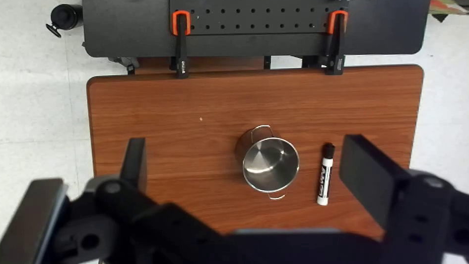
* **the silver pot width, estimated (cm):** 11.6
